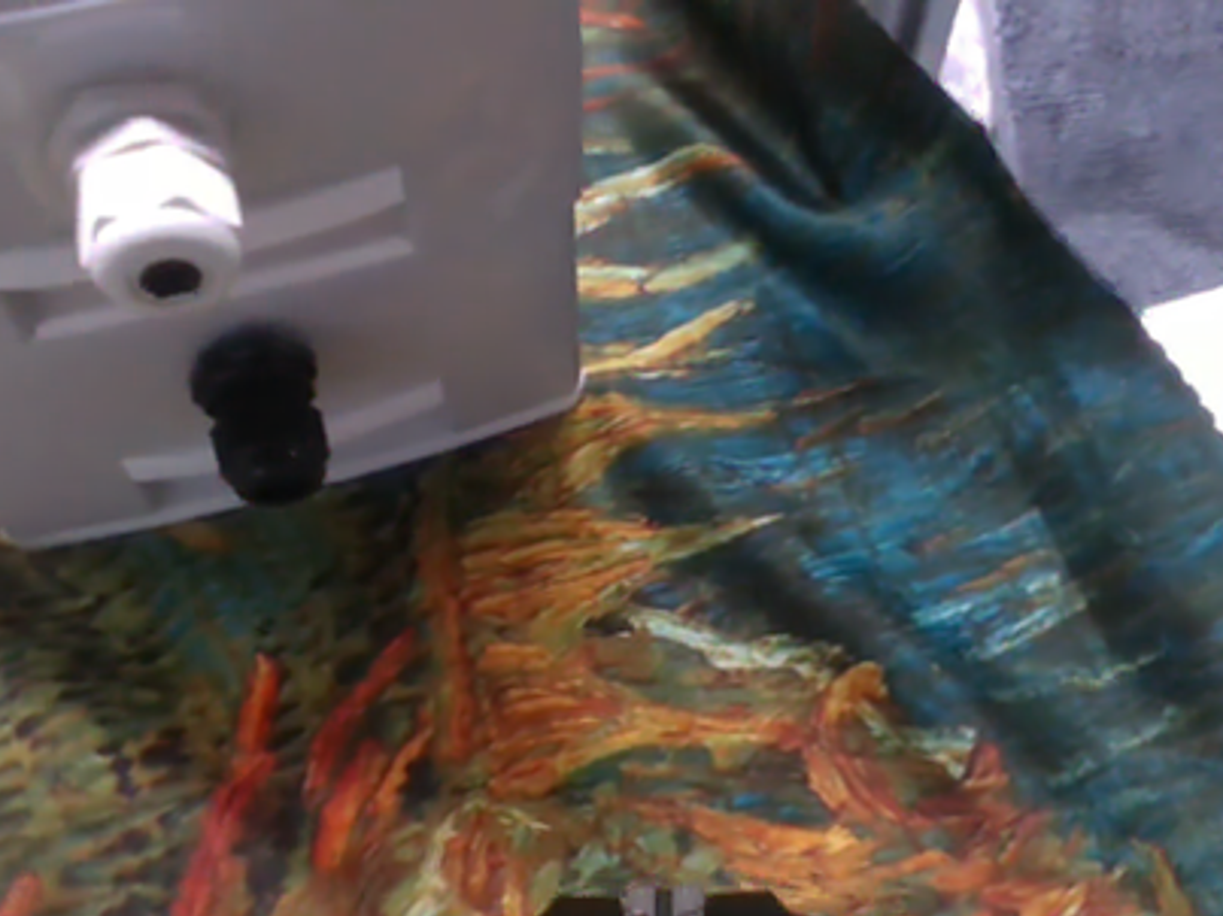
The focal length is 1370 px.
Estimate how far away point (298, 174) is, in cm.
27.4
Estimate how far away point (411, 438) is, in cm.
38.7
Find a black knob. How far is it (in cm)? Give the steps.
Position in the image: (250, 383)
Endpoints: (246, 327), (272, 505)
Span in the image = sqrt((272 - 246)^2 + (505 - 327)^2) = 180 px
Physical span ≈ 4.2 cm
Depth = focal length * physical span / span in the image = 1370 * 4.2 / 180 = 32.0 cm
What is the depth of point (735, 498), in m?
0.40
